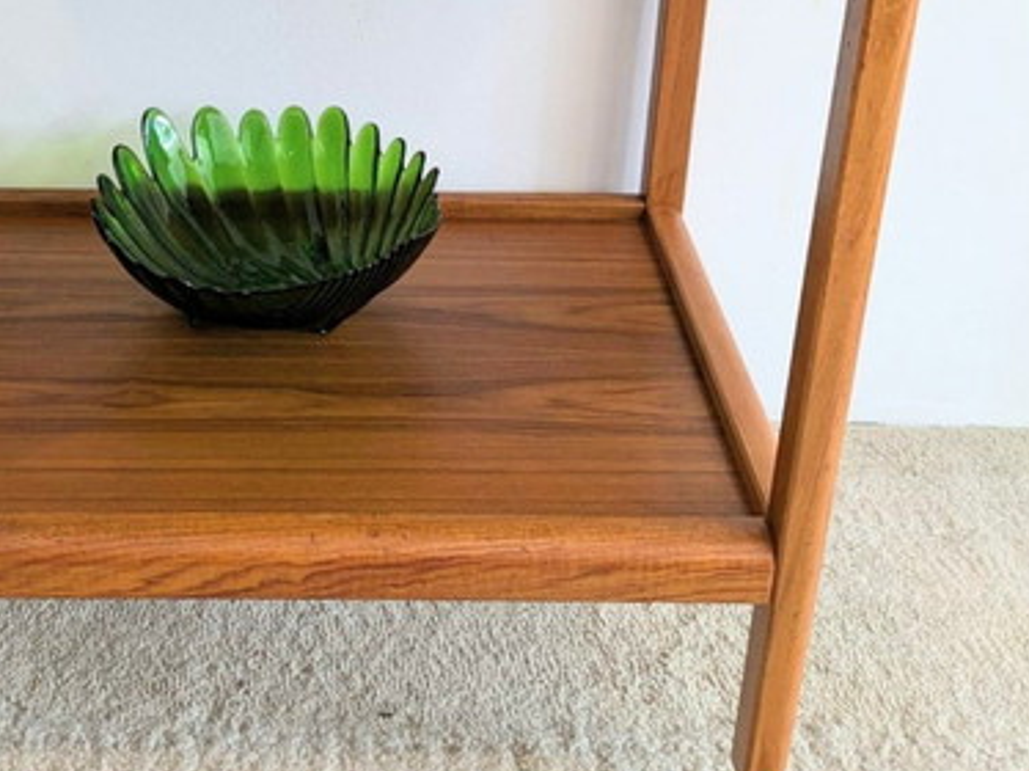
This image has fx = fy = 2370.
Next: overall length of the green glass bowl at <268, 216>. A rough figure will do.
About 0.2 meters
